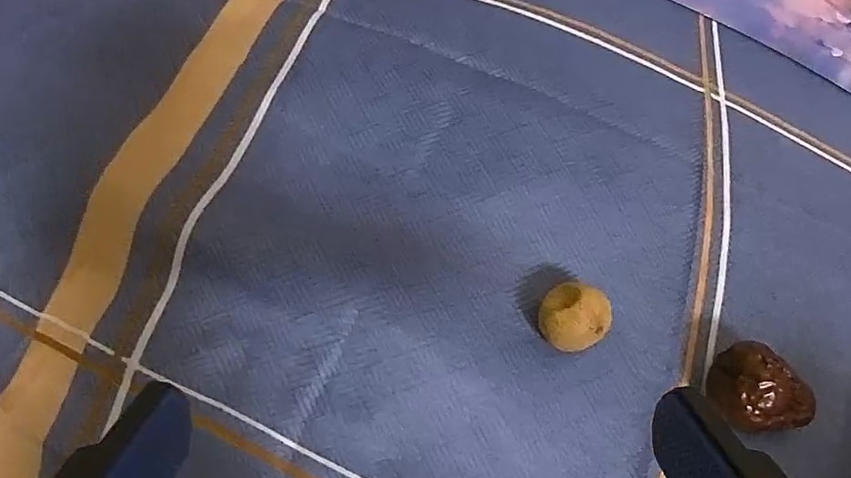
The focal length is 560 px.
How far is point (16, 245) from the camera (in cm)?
18.6
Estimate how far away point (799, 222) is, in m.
0.228
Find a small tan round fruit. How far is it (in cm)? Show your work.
Pixel: (571, 311)
Edges: (575, 282), (575, 352)
Apparent size = 352 - 282 = 70 px
Physical size ≈ 2.5 cm
Distance from the camera = focal length · physical size / apparent size = 560 · 2.5 / 70 = 20.0 cm
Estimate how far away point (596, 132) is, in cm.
23.6
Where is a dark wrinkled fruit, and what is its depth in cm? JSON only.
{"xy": [758, 393], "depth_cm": 17.1}
